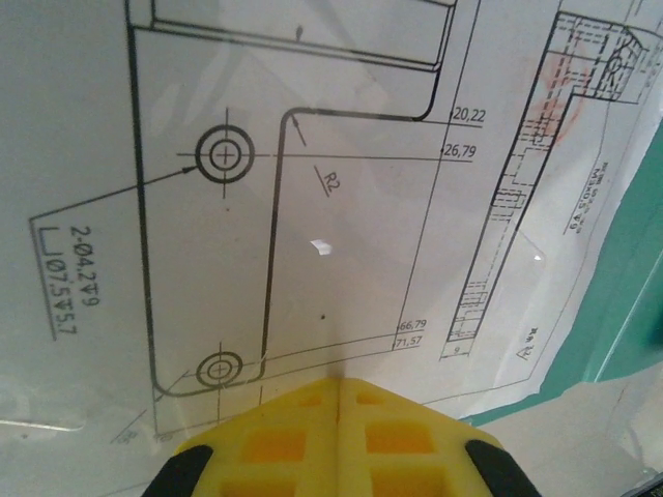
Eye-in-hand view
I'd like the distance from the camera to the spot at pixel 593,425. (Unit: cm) 18.4 centimeters
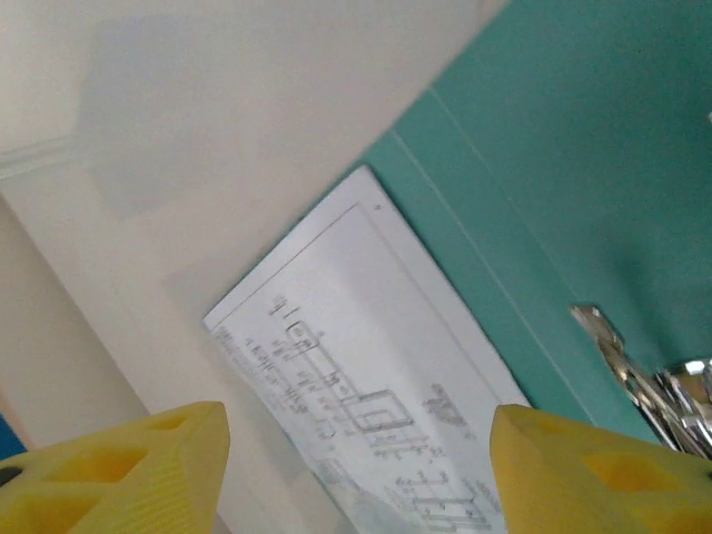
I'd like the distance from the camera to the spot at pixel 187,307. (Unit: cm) 32.8 centimeters
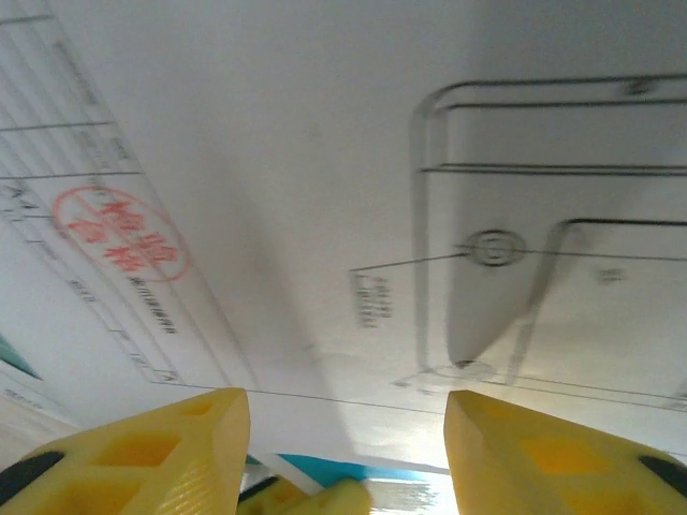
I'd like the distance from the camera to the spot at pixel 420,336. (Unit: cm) 8.7 centimeters
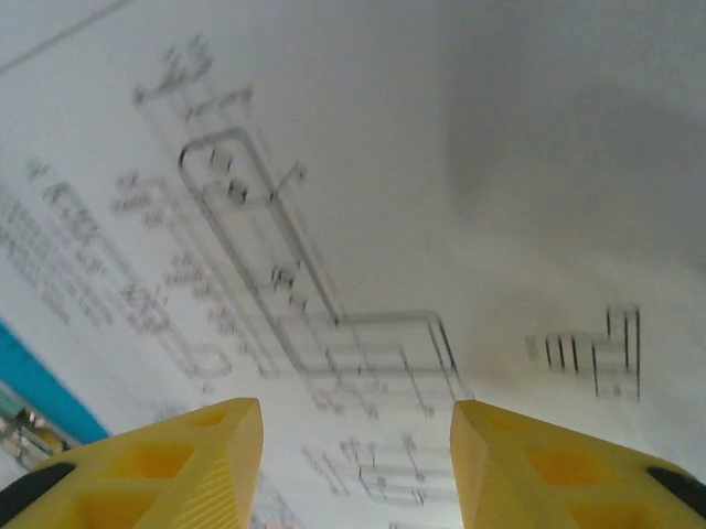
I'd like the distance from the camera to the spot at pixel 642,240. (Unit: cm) 6.9 centimeters
